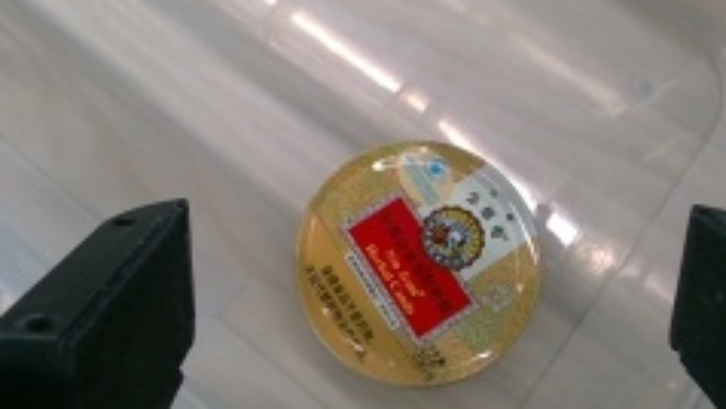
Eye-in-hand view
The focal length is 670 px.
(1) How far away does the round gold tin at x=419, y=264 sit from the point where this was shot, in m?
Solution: 0.188
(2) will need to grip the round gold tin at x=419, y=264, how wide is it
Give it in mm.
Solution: 68
